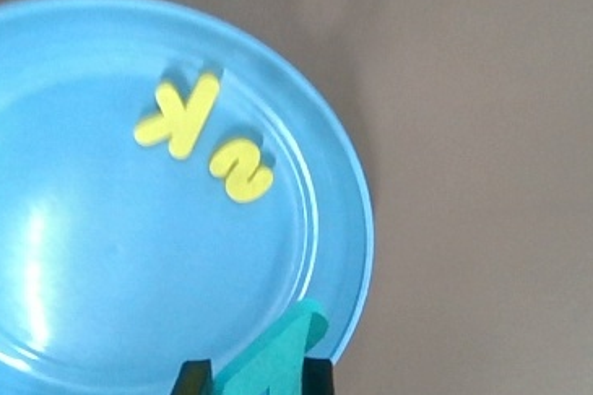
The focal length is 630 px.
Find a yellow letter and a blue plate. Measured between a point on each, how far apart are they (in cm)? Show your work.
Yellow letter: at (181, 119), depth ~ 23.1 cm
Blue plate: at (18, 269), depth ~ 24.0 cm
Gap across the image ~ 8.6 cm
Depth gap = 24.0 - 23.1 = 0.9 cm
Straight-line distance = sqrt(gap across the image**2 + depth gap**2) = sqrt(8.6**2 + 0.9**2) = 8.6 cm
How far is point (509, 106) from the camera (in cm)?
26.8
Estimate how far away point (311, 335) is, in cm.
15.5
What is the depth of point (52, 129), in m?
0.23
